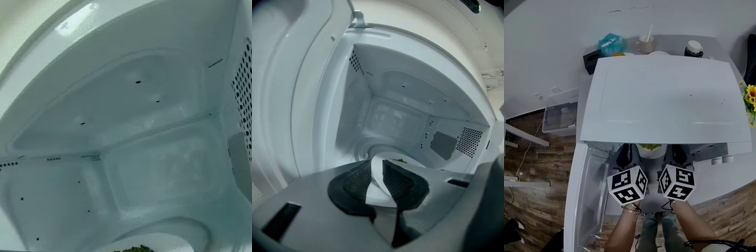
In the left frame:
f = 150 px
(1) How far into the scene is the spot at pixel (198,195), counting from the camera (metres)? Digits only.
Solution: 0.253
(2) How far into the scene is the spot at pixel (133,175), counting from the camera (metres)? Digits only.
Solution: 0.335
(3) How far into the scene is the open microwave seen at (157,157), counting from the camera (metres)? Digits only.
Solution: 0.313
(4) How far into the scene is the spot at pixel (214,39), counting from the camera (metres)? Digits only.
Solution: 0.081
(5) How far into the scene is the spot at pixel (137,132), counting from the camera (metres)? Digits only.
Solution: 0.314
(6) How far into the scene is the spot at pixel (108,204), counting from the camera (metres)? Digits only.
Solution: 0.338
